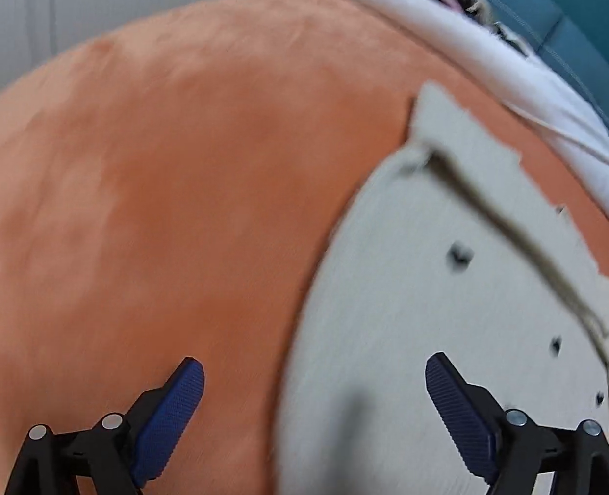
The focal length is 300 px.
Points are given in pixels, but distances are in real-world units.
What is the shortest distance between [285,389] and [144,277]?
8.8cm

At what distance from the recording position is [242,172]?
19.1cm

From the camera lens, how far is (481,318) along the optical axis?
0.640 feet

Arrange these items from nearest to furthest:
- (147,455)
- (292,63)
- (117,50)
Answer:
(147,455)
(117,50)
(292,63)

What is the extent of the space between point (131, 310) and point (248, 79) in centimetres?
22.8

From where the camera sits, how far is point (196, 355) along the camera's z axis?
0.416 ft

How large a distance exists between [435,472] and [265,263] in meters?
0.157

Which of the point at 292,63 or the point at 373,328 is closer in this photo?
the point at 373,328

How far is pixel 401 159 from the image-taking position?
9.91 inches

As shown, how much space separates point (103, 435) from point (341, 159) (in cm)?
23.0

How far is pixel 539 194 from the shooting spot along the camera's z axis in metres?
0.389

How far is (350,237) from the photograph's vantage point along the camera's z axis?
185mm

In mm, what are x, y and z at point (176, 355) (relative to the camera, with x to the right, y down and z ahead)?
(-59, 48, 123)

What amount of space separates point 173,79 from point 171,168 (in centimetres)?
11.3

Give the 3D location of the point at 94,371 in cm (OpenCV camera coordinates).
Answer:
(-9.6, 5.3, 10.4)

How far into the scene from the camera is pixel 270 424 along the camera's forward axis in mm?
121

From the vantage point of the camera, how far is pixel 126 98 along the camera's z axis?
190 millimetres

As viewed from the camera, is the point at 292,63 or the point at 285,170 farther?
the point at 292,63

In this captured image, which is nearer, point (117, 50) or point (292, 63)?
point (117, 50)

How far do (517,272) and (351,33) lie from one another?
480 millimetres

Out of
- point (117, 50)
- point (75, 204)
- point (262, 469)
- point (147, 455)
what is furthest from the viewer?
point (117, 50)

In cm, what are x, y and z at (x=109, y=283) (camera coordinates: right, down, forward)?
(-9.7, 1.6, 12.6)

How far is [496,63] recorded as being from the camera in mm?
606
